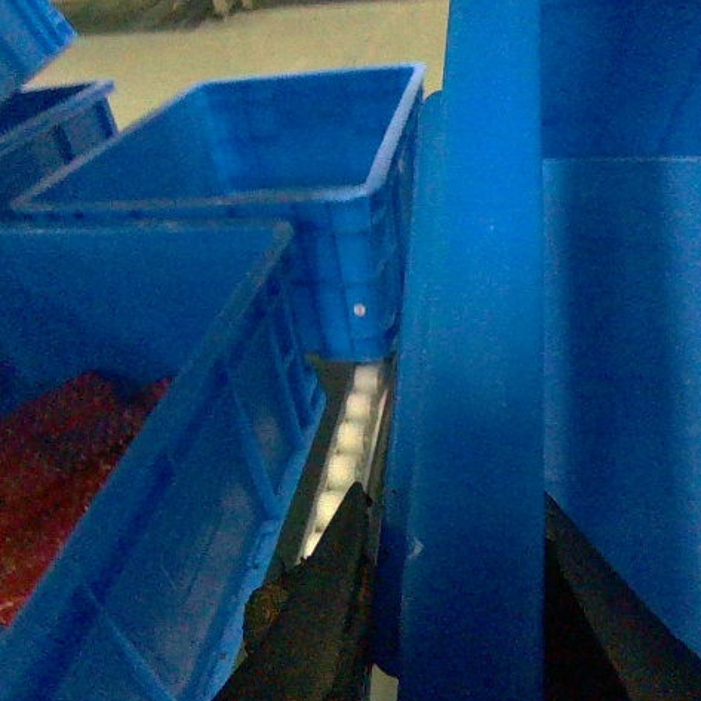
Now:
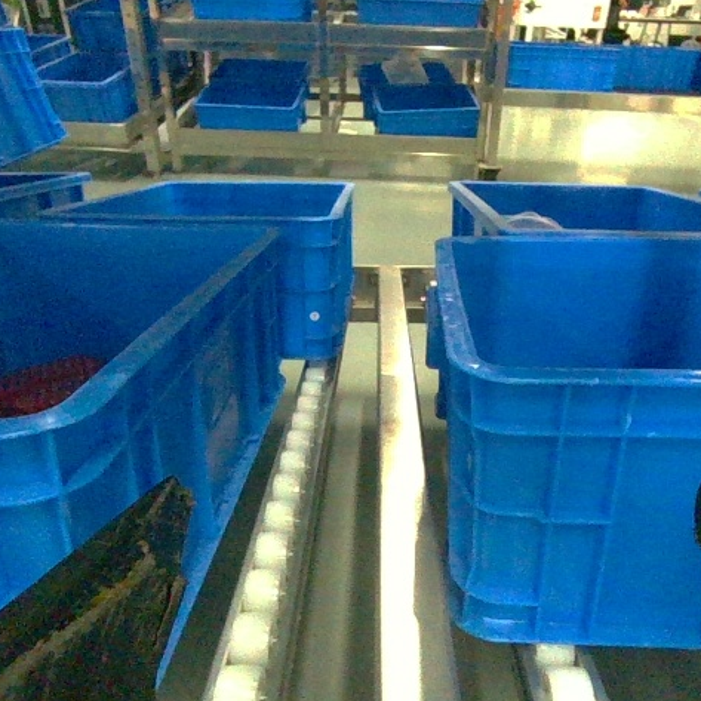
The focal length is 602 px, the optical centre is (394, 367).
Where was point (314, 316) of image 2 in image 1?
[359, 310]
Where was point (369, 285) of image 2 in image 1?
hidden
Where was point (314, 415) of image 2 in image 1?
[360, 458]
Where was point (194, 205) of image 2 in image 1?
[232, 112]
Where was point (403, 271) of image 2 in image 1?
hidden
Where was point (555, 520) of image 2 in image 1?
out of view
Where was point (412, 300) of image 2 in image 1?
hidden
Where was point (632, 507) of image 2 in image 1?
out of view
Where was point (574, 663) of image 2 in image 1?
out of view
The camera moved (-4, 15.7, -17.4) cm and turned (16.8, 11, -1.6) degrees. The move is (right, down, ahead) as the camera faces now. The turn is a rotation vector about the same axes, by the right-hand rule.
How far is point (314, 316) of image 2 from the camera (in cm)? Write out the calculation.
Same point in image 1: (359, 310)
Lens distortion: small
Without the rotation = (359, 310) rotated by (-16.8, -11, 1.6) degrees = (237, 487)
Parallax in y = 487 − 316 = 171 px
Pixels from centre = 487 − 367 = 120 px
Depth = (focal length × move down − pixels from centre × move ahead) ÷ parallax = (602 × 15.7 − 120 × (-17.4)) ÷ 171 = (9451.4 − (-2088)) ÷ 171 = 11539.4 ÷ 171 = 67.5 cm
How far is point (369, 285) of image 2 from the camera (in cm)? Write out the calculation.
Same point in image 1: hidden, so can't triangulate
Depth by eye ≈ 105.9 cm
